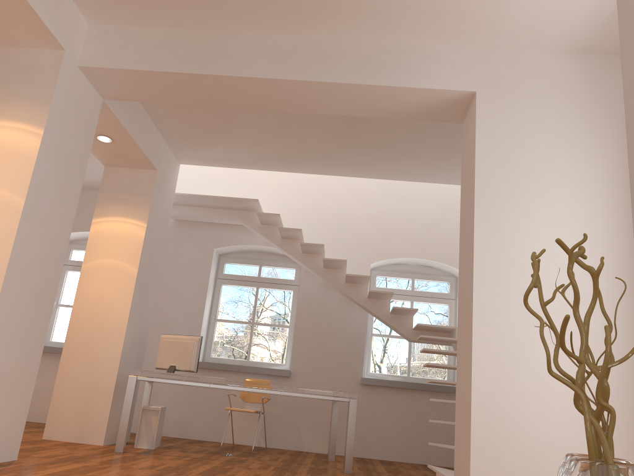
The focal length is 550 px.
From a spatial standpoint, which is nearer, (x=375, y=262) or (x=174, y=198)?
(x=174, y=198)

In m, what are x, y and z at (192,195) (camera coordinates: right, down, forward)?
(-1.61, -0.55, 7.09)

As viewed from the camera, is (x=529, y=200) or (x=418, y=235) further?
(x=418, y=235)

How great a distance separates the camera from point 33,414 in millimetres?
7452

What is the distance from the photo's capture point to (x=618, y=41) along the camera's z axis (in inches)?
161

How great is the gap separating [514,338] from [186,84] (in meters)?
3.18

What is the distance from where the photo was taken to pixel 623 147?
4007mm

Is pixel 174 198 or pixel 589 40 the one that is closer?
pixel 589 40

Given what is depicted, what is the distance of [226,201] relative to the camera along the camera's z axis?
7192 mm

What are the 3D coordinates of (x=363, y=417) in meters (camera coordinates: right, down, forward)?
(0.61, 2.37, 7.27)

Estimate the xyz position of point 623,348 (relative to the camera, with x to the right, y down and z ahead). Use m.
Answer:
(2.00, 0.72, 3.59)

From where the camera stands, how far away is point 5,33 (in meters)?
4.07

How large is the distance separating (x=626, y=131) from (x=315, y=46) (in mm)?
3036

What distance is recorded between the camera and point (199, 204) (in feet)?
24.2

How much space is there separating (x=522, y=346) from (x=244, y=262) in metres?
5.30

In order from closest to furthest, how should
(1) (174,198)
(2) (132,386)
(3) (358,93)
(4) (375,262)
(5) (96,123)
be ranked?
(3) (358,93) → (5) (96,123) → (2) (132,386) → (1) (174,198) → (4) (375,262)

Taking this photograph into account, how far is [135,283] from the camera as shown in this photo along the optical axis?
5965mm

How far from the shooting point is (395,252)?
792cm

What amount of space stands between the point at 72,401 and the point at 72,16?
145 inches

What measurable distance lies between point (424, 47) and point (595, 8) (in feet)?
3.94

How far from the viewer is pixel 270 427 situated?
7283 millimetres

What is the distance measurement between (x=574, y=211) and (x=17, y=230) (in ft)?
12.8

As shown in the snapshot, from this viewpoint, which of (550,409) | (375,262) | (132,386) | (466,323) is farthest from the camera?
(375,262)
